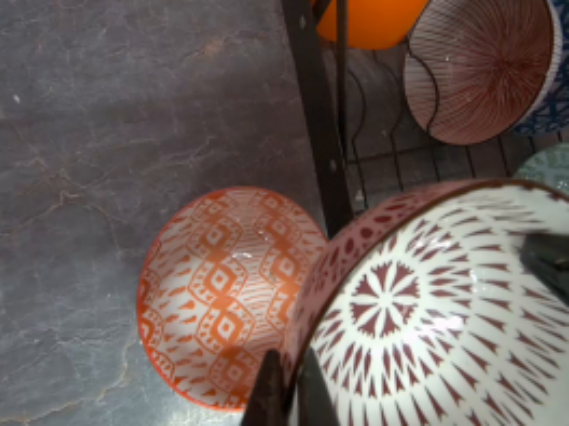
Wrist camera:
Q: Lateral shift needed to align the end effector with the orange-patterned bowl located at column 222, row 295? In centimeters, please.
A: Left: 4.8 cm.
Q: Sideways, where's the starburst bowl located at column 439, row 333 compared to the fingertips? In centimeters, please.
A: Right: 6.6 cm.
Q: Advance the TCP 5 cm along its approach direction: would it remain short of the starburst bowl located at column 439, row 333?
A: No.
